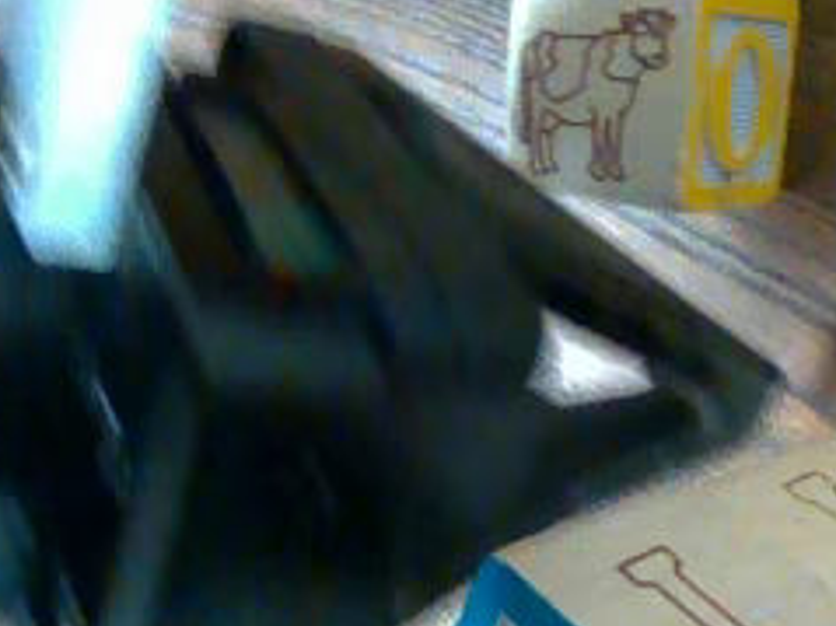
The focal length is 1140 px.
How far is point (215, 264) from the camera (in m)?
0.09
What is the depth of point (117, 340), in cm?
9.2
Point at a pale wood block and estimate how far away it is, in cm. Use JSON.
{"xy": [652, 61], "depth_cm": 15.0}
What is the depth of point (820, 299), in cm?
17.2
